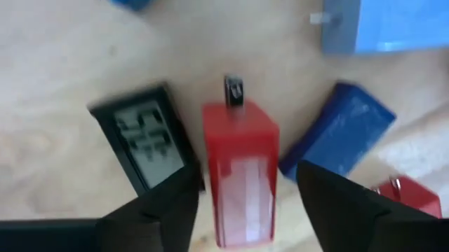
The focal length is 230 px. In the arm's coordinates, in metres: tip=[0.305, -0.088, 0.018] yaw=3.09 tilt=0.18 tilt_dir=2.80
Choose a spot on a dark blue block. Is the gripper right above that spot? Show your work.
Dark blue block: pixel (354, 120)
Where the gripper would land: (247, 167)
Offset right in the image ≈ 0.061 m
Offset up in the image ≈ 0.017 m
Image right, in the arm's axes = (cos(yaw), sin(yaw)) = (cos(3.09), sin(3.09)) = (-0.999, 0.052)
Image up, in the arm's axes = (-sin(yaw), cos(yaw)) = (-0.052, -0.999)
Move = offset right · image right + offset up · image up = 0.061 · (-0.999, 0.052) + 0.017 · (-0.052, -0.999) = (-0.062, -0.014) m
Goal = tip + move = (0.305, -0.088) + (-0.062, -0.014) = (0.243, -0.102) m
Distance to move = √((-0.062)² + (-0.014)²) = 0.064 m
Lined up (within 0.02 m)? 0.064 ≥ 0.02, so no
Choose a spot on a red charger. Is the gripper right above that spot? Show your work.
Red charger: pixel (240, 129)
Where the gripper would land: (247, 167)
Offset right in the image ≈ -0.006 m
Offset up in the image ≈ 0.026 m
Image right, in the arm's axes = (cos(yaw), sin(yaw)) = (cos(3.09), sin(3.09)) = (-0.999, 0.052)
Image up, in the arm's axes = (-sin(yaw), cos(yaw)) = (-0.052, -0.999)
Move = offset right · image right + offset up · image up = -0.006 · (-0.999, 0.052) + 0.026 · (-0.052, -0.999) = (0.005, -0.026) m
Goal = tip + move = (0.305, -0.088) + (0.005, -0.026) = (0.310, -0.114) m
Distance to move = √(0.005² + (-0.026)²) = 0.026 m
Lined up (within 0.02 m)? 0.026 ≥ 0.02, so no
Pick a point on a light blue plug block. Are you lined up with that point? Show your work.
Light blue plug block: pixel (373, 26)
Where the gripper would land: (247, 167)
Offset right in the image ≈ 0.052 m
Offset up in the image ≈ 0.062 m
Image right, in the arm's axes = (cos(yaw), sin(yaw)) = (cos(3.09), sin(3.09)) = (-0.999, 0.052)
Image up, in the arm's axes = (-sin(yaw), cos(yaw)) = (-0.052, -0.999)
Move = offset right · image right + offset up · image up = 0.052 · (-0.999, 0.052) + 0.062 · (-0.052, -0.999) = (-0.055, -0.059) m
Goal = tip + move = (0.305, -0.088) + (-0.055, -0.059) = (0.250, -0.147) m
Distance to move = √((-0.055)² + (-0.059)²) = 0.081 m
Lined up (within 0.02 m)? 0.081 ≥ 0.02, so no
